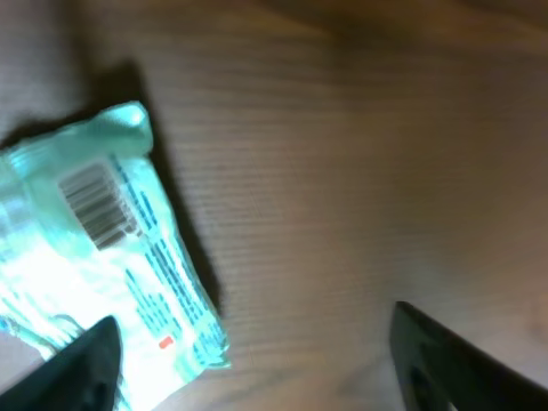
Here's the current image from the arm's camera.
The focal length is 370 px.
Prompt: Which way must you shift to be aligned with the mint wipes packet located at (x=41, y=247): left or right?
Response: Left, I think.

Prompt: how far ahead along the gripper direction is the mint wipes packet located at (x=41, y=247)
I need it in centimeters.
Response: Looks like 1.4 centimeters.

